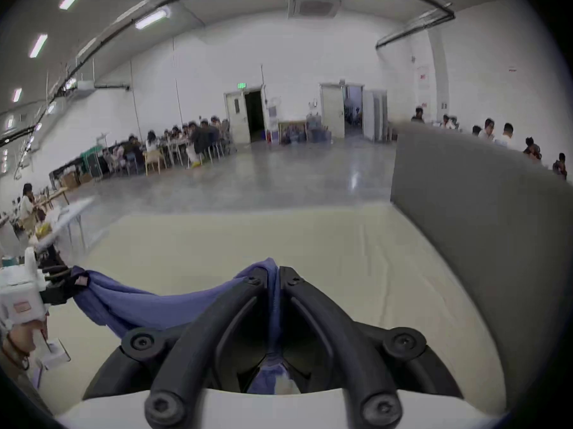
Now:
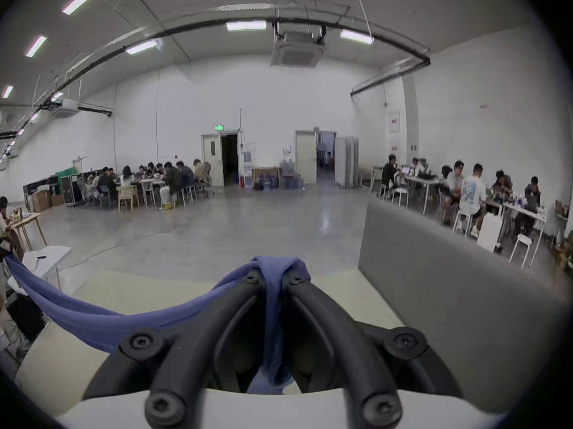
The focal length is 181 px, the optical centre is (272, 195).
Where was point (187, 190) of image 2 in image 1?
[214, 147]
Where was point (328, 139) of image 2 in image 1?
[355, 93]
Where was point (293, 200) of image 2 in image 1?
[321, 152]
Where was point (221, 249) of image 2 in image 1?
[249, 197]
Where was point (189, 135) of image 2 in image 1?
[212, 95]
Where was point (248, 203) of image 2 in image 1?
[276, 158]
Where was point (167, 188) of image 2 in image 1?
[193, 147]
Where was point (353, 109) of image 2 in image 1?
[379, 62]
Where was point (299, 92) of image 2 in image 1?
[322, 45]
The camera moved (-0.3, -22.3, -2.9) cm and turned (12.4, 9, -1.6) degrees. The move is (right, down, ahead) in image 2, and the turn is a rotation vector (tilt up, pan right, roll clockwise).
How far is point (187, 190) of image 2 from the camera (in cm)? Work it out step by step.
Same point in image 1: (214, 147)
Lens distortion: small
Corrected for the turn = (214, 147) rotated by (-12.4, -9, 1.6) degrees = (184, 184)
Disparity in y = 184 − 190 = -6 px, too small to triangulate
Depth by eye ≈ 490.1 cm
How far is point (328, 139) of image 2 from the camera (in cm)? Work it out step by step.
Same point in image 1: (355, 93)
Lens distortion: too large to triangulate
Depth by eye ≈ 726.8 cm
